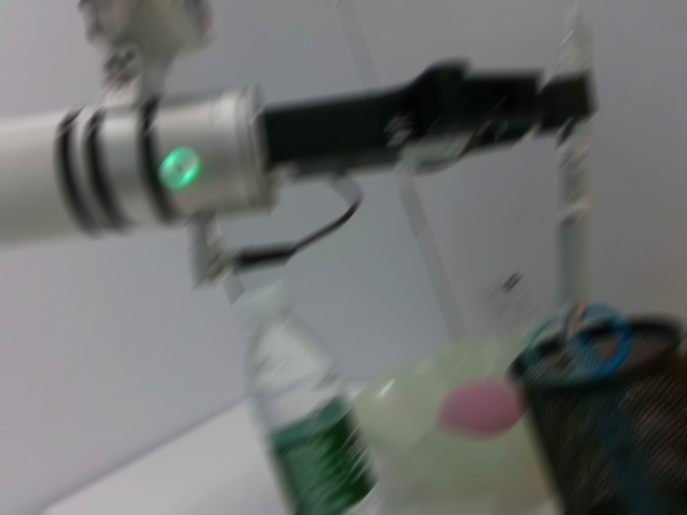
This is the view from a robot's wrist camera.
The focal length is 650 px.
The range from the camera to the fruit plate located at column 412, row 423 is 0.555 m.
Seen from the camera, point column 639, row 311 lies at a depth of 0.507 m.
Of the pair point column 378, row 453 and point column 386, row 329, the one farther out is point column 386, row 329.
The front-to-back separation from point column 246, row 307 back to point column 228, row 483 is 0.205 m.
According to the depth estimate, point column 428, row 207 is 0.630 m from the camera.
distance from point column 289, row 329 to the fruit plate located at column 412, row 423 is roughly 0.184 m
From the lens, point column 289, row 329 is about 0.427 m away.
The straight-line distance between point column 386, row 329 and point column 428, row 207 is 0.170 m.
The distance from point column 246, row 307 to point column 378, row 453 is 0.140 m.
